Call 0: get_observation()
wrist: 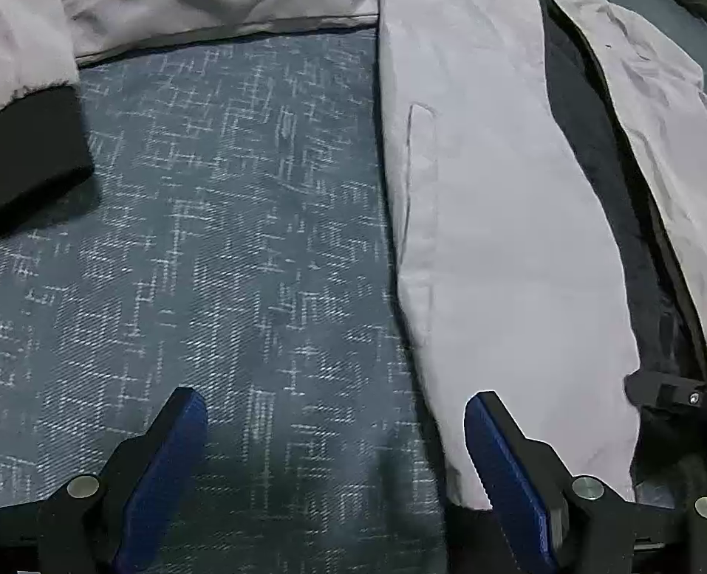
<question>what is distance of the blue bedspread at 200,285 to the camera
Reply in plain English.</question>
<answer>Approximately 18.3 cm.</answer>
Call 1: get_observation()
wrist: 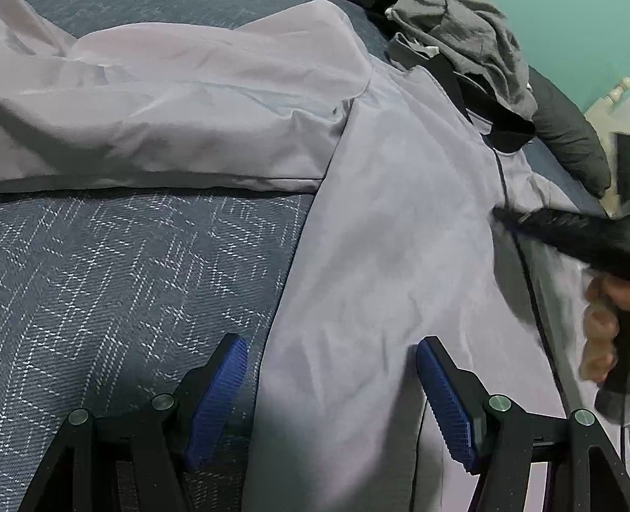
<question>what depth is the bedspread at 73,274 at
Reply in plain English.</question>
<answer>The bedspread at 73,274 sits about 9.0 cm away.</answer>
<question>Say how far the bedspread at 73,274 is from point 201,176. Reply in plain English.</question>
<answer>Looks like 7.0 cm.</answer>
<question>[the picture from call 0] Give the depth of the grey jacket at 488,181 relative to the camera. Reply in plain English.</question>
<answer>25.2 cm, roughly.</answer>
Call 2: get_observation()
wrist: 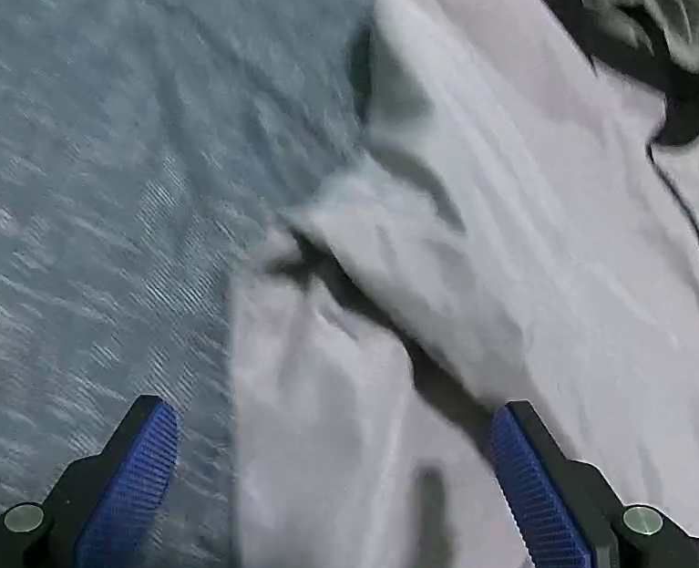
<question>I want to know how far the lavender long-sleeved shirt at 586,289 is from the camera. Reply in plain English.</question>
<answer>Somewhere near 19.2 cm.</answer>
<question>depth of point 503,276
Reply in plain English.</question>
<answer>Around 15.7 cm.</answer>
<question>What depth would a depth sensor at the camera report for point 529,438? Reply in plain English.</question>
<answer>9.8 cm or so.</answer>
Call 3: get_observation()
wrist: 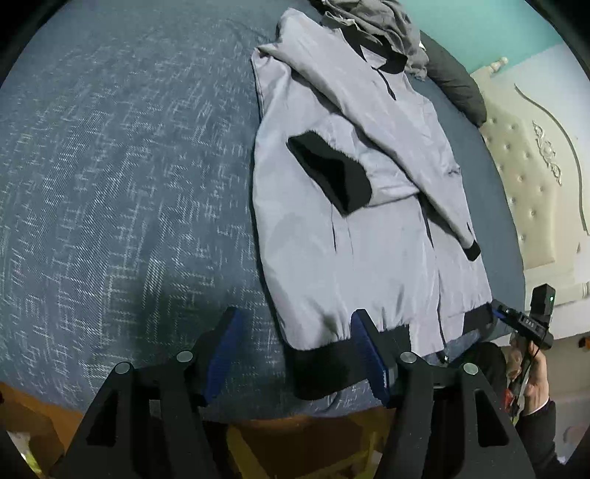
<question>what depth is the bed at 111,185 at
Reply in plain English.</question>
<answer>About 10.8 cm from the camera.</answer>
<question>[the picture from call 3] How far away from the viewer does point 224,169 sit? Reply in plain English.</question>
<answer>That's 15.3 cm.</answer>
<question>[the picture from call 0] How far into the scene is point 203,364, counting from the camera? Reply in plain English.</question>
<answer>I'd estimate 17.1 cm.</answer>
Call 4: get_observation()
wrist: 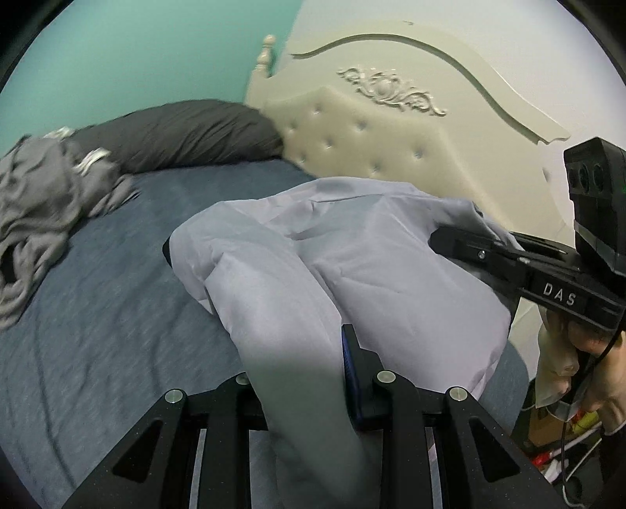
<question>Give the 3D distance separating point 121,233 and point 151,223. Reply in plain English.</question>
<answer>I'd say 7.7 cm.</answer>
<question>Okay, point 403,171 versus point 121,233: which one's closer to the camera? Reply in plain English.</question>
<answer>Point 121,233, it seems.</answer>
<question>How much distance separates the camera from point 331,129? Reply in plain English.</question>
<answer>That's 69.6 cm.</answer>
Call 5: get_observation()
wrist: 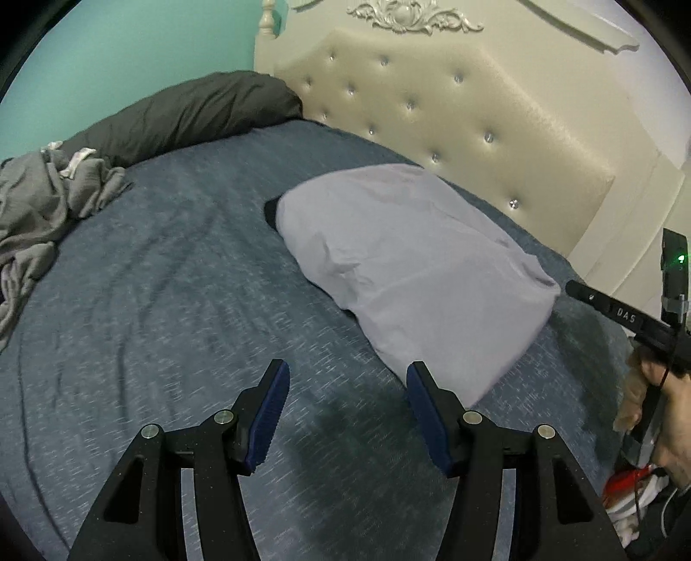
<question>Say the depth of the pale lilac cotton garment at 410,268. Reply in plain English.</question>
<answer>Around 25.1 cm.</answer>
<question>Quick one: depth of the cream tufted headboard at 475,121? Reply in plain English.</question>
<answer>Roughly 39.0 cm.</answer>
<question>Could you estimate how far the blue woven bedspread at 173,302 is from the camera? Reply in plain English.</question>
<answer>I'd estimate 26.6 cm.</answer>
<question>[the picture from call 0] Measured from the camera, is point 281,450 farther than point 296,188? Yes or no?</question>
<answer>No.</answer>
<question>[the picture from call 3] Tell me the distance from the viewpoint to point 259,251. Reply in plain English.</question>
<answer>15.6 cm, roughly.</answer>
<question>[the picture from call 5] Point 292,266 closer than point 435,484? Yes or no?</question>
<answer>No.</answer>
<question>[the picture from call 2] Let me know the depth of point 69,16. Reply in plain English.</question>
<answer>Depth: 18.6 cm.</answer>
